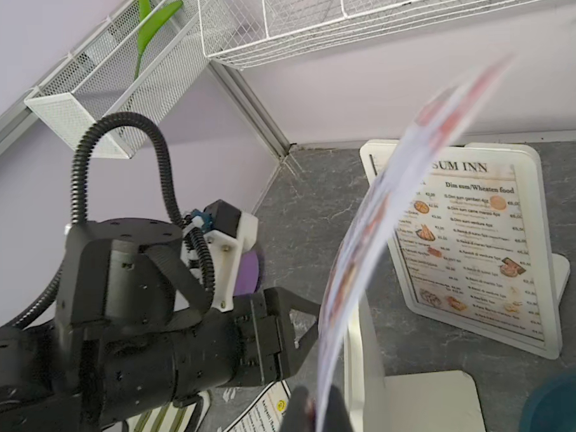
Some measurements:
Q: the camera and the point at (x=310, y=79) more than 60 in apart? True or false?
A: False
Q: How far into the scene is the point at (x=49, y=37), counting from the camera in inches? Leave out the unit.
A: 24.1
Q: Would you say the point at (x=399, y=391) lies more than 9 in from where the camera is? True or false?
A: True
